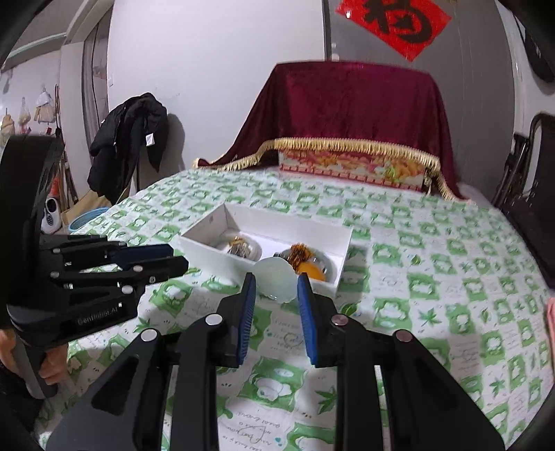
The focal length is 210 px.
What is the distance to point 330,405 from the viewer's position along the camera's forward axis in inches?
4.59

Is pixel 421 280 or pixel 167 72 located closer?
pixel 421 280

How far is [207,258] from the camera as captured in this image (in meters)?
0.232

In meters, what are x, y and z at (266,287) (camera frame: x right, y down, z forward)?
(-0.005, 0.039, 0.133)

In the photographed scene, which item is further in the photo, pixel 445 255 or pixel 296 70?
pixel 296 70

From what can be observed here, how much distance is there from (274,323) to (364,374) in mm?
149

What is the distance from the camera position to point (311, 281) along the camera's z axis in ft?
0.590

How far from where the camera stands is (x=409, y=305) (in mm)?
189

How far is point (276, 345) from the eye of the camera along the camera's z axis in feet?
0.553

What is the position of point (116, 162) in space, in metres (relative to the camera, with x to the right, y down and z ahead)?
(-0.783, -0.316, 0.797)

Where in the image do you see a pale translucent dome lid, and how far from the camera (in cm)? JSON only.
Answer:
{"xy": [274, 279], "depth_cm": 13.6}

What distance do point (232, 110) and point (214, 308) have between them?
844 millimetres

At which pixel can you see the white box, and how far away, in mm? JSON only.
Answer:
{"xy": [222, 257], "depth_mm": 216}

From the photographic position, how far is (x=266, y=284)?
134 mm

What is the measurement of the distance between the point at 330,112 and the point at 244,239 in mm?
377

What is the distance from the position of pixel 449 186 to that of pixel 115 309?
63.1 cm

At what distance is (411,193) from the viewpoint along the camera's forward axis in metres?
0.426

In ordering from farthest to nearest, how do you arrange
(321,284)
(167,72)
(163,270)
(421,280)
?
1. (167,72)
2. (421,280)
3. (321,284)
4. (163,270)

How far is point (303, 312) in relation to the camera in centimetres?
9.3
